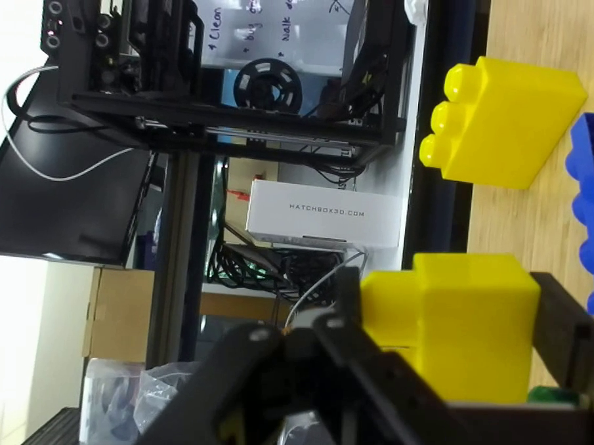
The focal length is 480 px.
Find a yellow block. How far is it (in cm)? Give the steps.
Pixel: (501, 123)
Opposite edges: (493, 184), (513, 62)
Apparent span = sqrt((513 - 493)**2 + (184 - 62)**2) = 124 px
Actual span ~ 10.3 cm
Depth = focal length * actual span / apparent span = 480 * 10.3 / 124 = 39.9 cm
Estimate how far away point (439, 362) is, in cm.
16.1
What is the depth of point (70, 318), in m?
2.98
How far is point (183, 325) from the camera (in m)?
1.22
